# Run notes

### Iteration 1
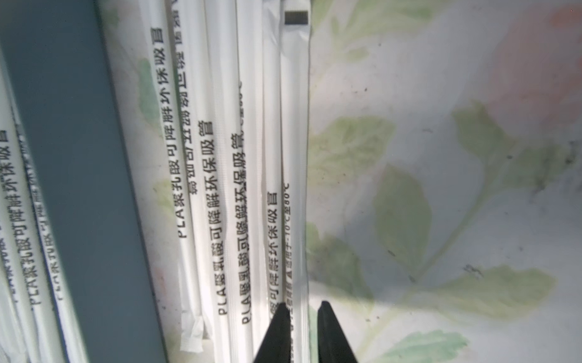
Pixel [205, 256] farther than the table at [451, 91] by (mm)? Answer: 25 millimeters.

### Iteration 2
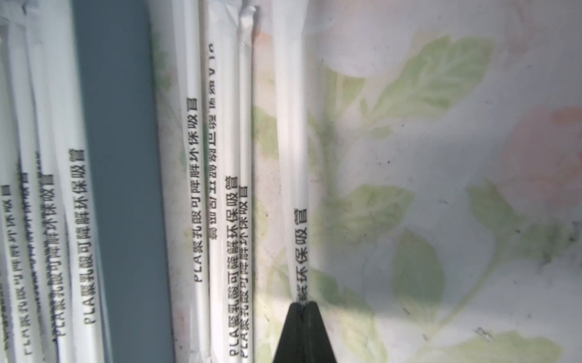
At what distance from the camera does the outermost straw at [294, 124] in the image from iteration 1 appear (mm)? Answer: 98 millimeters.
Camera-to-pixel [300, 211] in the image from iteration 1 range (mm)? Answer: 104 millimeters.
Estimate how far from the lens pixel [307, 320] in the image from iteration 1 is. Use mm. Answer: 113 millimeters.
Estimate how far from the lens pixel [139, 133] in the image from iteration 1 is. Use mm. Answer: 109 millimeters.
